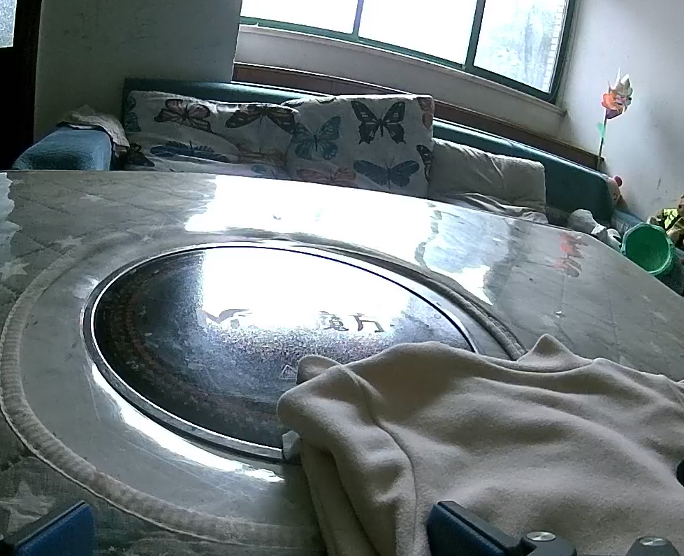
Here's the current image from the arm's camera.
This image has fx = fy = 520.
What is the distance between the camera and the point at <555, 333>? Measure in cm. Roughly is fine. 38 cm
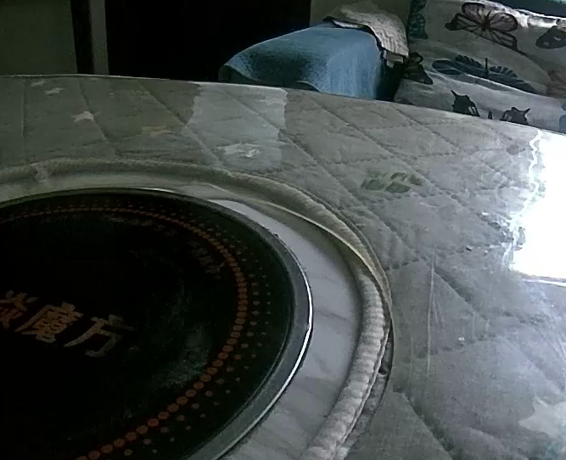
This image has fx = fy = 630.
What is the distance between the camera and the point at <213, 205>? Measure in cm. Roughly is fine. 33 cm
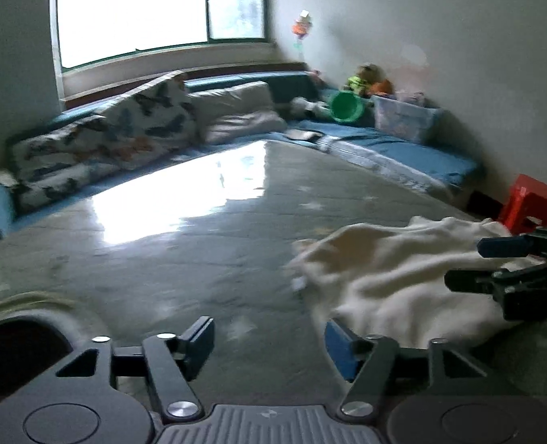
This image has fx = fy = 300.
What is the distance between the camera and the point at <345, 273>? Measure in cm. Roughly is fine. 25 cm
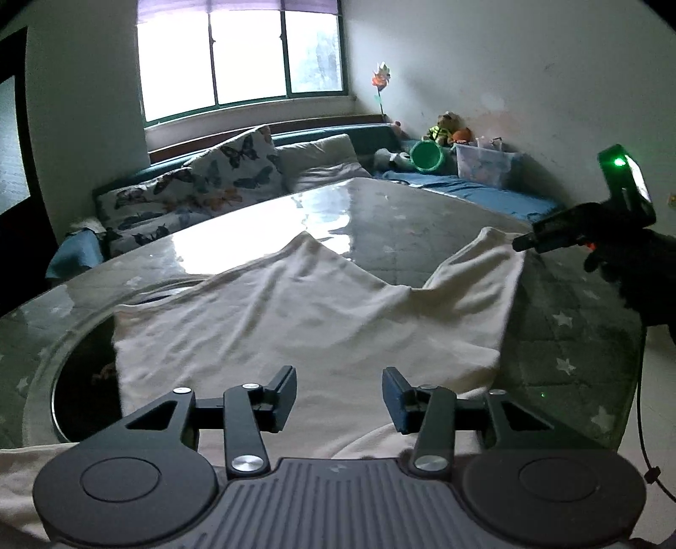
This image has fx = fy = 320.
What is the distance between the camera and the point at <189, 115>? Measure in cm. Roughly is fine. 207 cm
